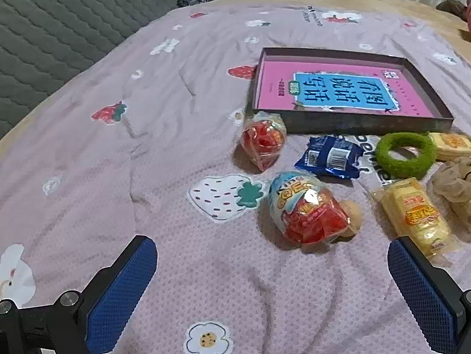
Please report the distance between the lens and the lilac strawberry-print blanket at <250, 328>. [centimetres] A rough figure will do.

~18 centimetres

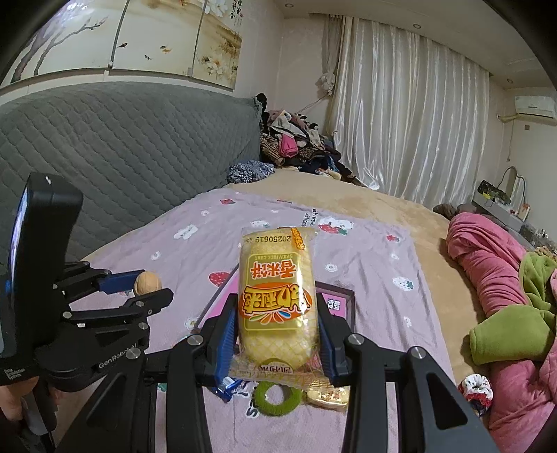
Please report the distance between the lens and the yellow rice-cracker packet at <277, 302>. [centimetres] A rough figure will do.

~10 centimetres

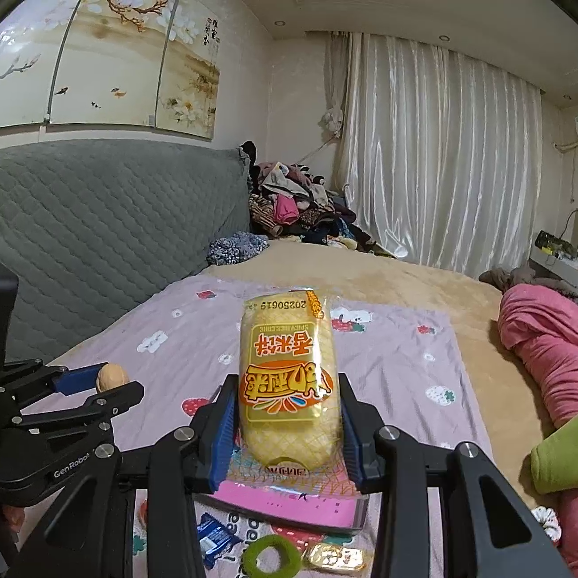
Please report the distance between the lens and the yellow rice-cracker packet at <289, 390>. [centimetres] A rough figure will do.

~9 centimetres

